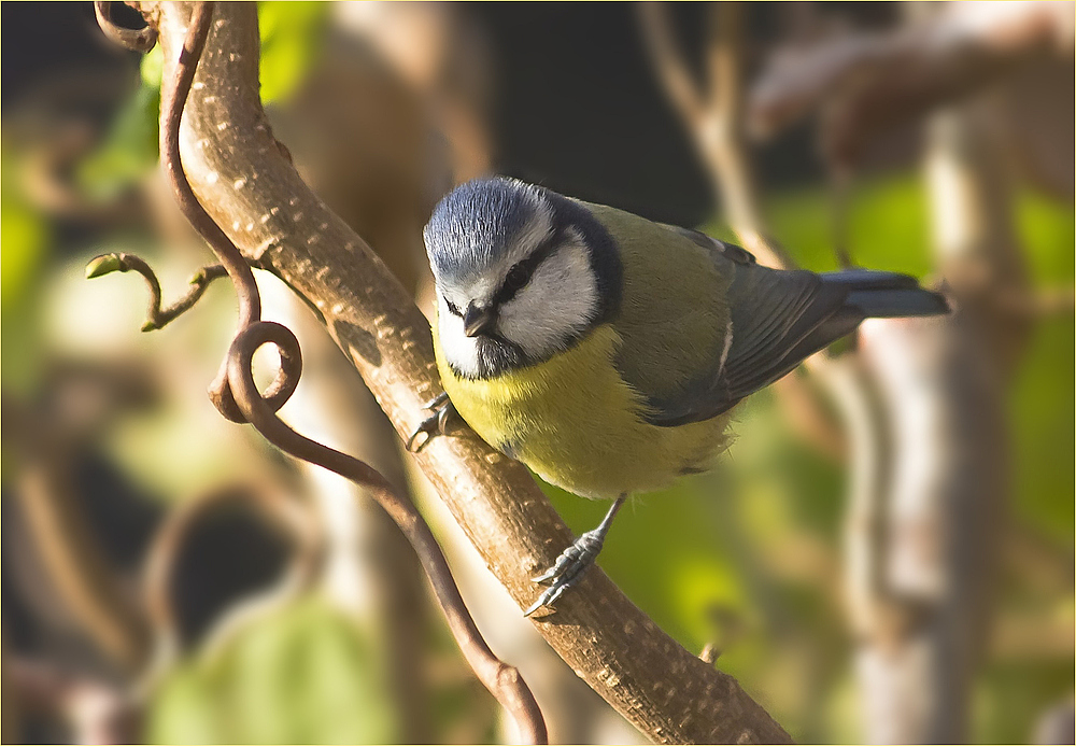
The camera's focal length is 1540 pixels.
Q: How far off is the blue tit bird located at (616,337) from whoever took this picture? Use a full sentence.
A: Relative to the camera, the blue tit bird located at (616,337) sits at a depth of 263 millimeters.
